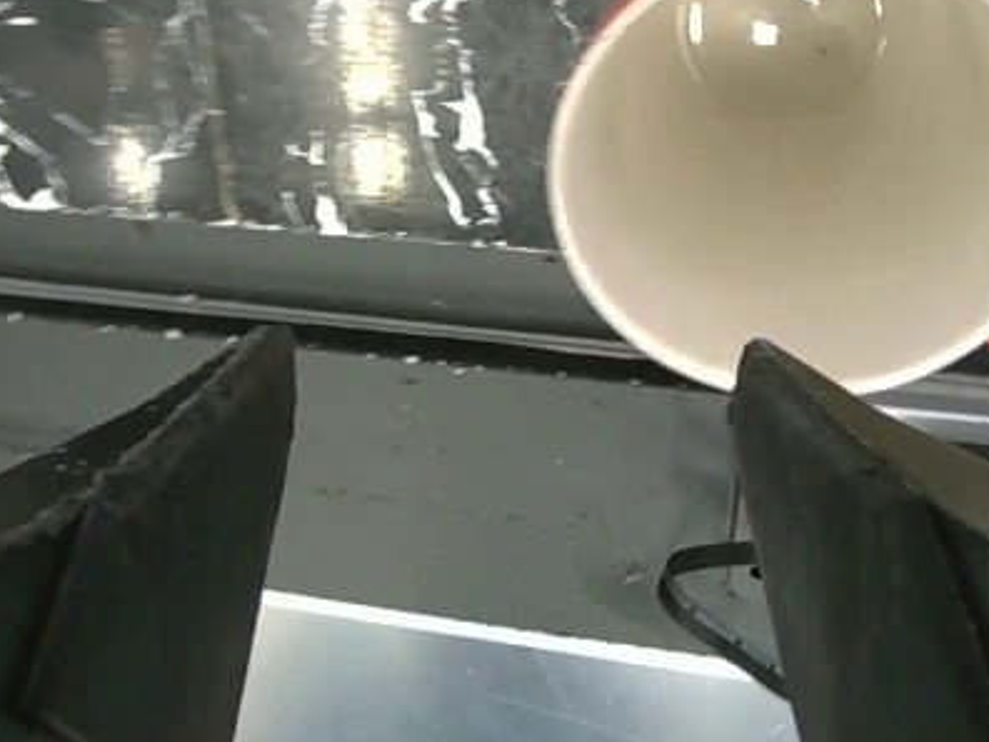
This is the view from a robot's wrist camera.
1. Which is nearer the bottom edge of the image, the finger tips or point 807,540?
point 807,540
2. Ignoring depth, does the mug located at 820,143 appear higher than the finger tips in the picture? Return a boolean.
true
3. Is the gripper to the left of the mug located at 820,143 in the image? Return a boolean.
true
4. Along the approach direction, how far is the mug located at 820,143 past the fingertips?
8.7 centimetres
